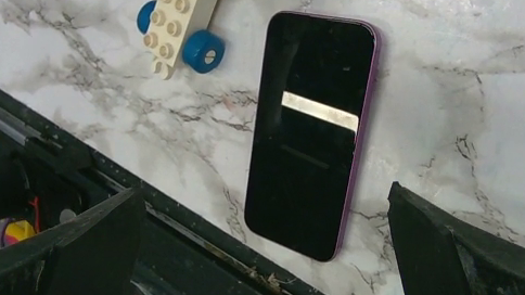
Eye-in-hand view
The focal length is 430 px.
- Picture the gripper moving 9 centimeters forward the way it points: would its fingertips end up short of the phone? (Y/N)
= Y
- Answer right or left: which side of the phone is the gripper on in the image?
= left
